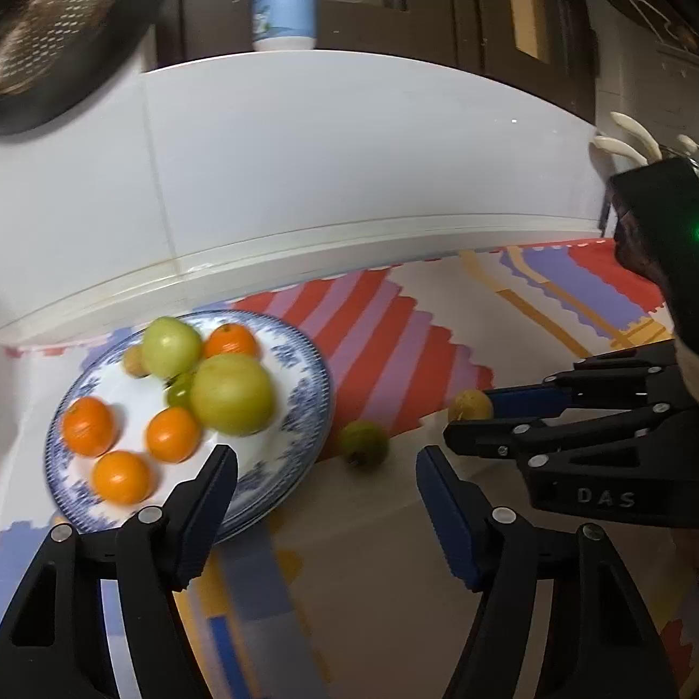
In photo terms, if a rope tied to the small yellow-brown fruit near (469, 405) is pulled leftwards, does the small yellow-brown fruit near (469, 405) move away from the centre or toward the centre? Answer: toward the centre
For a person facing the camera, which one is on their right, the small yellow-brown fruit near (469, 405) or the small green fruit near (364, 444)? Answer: the small green fruit
